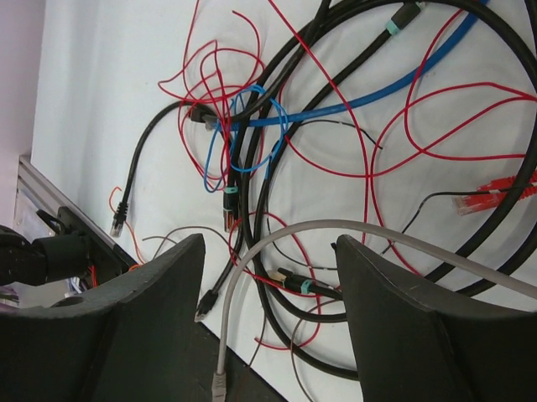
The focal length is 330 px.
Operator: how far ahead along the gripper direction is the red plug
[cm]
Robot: 3.5
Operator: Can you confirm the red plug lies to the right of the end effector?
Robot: yes
